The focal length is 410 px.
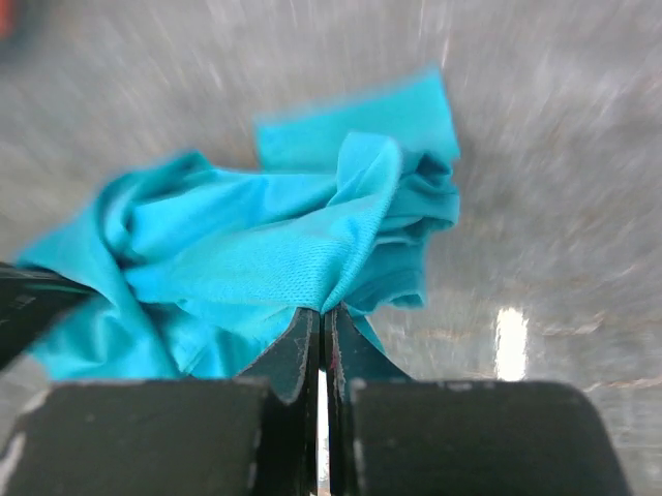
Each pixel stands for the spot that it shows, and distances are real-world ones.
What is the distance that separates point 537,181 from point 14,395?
1.665ft

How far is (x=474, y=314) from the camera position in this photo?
0.927 ft

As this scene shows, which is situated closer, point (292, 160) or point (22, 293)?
point (22, 293)

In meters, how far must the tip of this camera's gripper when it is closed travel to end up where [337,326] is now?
0.039

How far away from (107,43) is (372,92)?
279 millimetres

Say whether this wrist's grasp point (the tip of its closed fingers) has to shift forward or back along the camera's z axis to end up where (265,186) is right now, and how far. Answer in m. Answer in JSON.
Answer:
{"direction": "forward", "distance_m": 0.088}

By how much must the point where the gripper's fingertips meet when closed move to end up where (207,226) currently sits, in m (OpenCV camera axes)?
(-0.066, -0.033, 0.077)

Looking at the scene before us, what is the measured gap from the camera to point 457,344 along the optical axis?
284 mm

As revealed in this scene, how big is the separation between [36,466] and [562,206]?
0.305 m

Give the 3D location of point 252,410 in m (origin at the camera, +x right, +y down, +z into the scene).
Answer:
(-0.006, 0.013, 0.033)

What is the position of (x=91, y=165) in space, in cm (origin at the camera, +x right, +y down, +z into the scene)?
(-23.1, -8.1, 38.9)

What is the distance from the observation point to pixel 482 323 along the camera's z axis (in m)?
0.280

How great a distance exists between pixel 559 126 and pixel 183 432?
0.314 m

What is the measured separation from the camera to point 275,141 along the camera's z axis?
0.335 meters

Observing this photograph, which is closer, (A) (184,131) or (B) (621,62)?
(B) (621,62)

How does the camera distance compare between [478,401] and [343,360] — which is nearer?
[478,401]

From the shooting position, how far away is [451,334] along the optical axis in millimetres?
286

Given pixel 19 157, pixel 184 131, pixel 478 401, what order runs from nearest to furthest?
pixel 478 401, pixel 184 131, pixel 19 157

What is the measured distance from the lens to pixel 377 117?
0.312m

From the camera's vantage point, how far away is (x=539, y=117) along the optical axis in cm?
28.0

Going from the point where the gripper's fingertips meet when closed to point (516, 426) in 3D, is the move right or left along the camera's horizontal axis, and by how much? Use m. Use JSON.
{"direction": "right", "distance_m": 0.017}

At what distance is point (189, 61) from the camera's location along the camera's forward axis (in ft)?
1.202

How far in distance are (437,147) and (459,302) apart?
0.113 meters

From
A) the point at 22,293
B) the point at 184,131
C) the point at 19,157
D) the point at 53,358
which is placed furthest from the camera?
the point at 19,157

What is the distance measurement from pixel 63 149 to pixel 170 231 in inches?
10.51

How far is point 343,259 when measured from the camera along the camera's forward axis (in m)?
0.145

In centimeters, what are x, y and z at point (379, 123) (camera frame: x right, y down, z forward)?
(3.8, -9.7, 31.1)
